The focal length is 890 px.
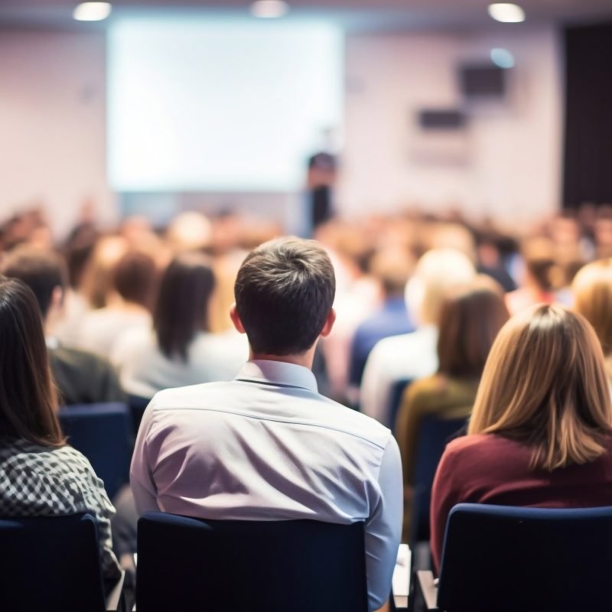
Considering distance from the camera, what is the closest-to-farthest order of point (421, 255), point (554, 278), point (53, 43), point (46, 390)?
point (46, 390), point (554, 278), point (421, 255), point (53, 43)

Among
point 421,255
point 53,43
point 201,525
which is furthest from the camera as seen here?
point 53,43

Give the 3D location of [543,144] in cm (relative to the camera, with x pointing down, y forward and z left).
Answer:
(-234, 1301, -345)

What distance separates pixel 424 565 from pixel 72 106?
446 inches

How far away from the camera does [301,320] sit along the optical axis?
1883 millimetres

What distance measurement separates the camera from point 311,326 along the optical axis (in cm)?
190

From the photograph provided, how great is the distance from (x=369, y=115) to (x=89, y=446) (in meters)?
11.2

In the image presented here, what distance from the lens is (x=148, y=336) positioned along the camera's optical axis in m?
3.67

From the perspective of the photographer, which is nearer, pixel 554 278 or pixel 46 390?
pixel 46 390

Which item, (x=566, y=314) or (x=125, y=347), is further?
(x=125, y=347)

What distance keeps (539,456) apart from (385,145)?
11.9 m

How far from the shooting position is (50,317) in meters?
3.39

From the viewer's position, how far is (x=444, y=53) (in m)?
13.2

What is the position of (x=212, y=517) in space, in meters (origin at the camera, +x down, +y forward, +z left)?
(0.41, 1.74, 0.18)

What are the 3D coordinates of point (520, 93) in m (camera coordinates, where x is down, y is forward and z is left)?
(-3.08, 12.97, -3.11)

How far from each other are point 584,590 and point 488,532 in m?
0.24

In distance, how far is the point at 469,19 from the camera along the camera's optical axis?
38.4 feet

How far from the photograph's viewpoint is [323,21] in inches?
473

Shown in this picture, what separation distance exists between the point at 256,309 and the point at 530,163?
11904mm

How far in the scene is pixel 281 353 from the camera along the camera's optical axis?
74.5 inches

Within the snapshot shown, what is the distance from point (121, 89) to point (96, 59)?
621mm

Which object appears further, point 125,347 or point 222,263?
point 222,263

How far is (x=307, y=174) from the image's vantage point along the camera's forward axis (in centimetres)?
1245
